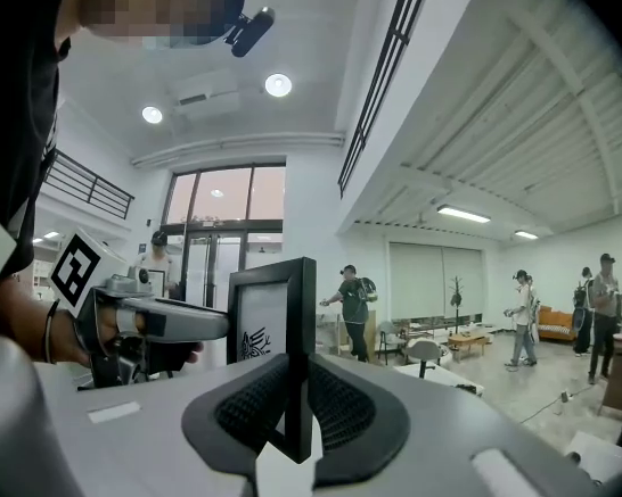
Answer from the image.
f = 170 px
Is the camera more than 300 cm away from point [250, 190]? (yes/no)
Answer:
Yes
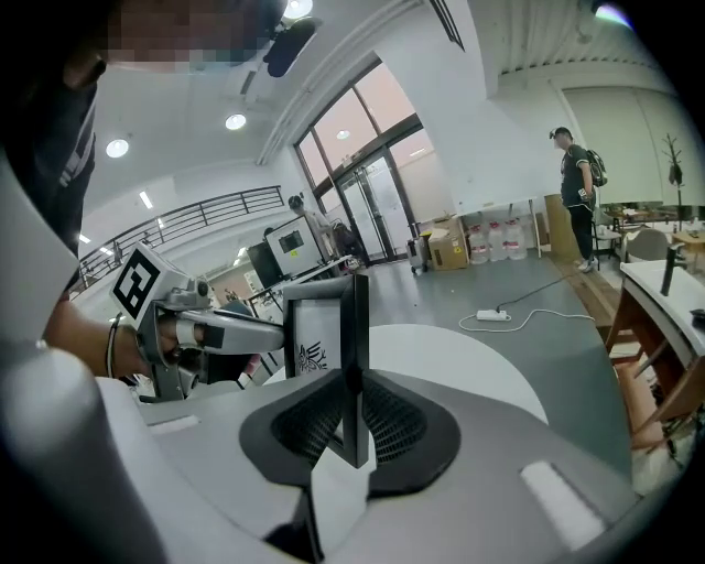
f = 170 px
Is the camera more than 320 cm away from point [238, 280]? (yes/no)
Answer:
Yes
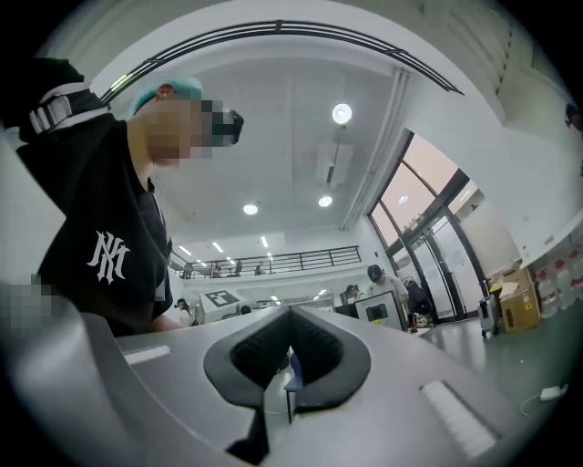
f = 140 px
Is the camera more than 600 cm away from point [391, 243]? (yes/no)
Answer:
No
